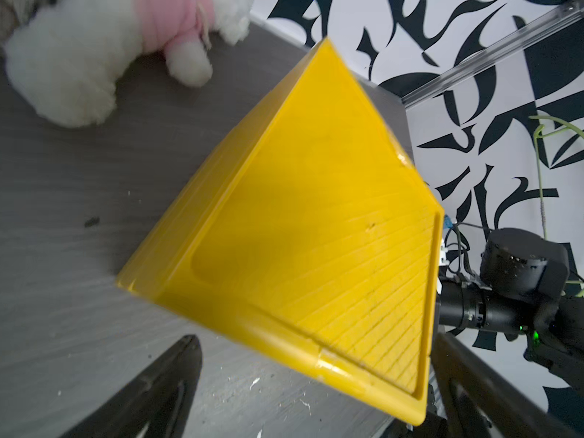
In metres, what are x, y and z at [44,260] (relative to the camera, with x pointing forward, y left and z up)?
(0.239, 0.219, -0.034)

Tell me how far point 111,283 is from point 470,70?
2.978 feet

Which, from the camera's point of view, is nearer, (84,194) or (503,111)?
(84,194)

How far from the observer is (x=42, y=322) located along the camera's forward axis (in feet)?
0.77

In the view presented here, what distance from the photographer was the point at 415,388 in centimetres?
19.2

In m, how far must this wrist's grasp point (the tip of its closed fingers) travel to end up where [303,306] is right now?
0.05

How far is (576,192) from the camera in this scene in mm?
502

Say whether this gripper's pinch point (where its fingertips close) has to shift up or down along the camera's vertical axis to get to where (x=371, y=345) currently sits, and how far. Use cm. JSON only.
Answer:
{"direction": "down", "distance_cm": 3.7}

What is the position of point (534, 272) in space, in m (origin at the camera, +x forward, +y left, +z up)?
(0.233, -0.250, -0.052)

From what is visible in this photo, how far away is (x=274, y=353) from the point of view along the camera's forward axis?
128 mm

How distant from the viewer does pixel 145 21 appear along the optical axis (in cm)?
25.1

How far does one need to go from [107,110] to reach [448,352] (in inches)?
11.81

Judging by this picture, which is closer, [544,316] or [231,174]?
[231,174]

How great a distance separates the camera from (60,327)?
239mm

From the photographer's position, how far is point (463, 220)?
2.265ft

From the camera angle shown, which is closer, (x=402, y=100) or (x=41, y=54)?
(x=41, y=54)

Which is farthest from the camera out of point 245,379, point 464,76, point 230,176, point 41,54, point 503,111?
point 464,76

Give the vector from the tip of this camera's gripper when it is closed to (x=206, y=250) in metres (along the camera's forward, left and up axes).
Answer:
(0.029, 0.050, 0.033)

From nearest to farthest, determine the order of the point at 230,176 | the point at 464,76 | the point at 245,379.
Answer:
the point at 230,176
the point at 245,379
the point at 464,76

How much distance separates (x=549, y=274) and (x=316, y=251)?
25.7cm

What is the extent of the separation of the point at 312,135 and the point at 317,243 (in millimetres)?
74

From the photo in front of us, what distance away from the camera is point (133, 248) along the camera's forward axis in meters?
0.28

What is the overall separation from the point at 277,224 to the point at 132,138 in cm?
24.0

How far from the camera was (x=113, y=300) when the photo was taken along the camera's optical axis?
0.26 m

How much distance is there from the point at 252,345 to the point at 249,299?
0.02 m

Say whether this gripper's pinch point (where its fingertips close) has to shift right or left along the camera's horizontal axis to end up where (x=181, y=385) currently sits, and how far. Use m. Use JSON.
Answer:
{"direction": "left", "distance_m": 0.047}

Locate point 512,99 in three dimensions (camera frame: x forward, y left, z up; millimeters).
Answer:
(584, -580, 294)
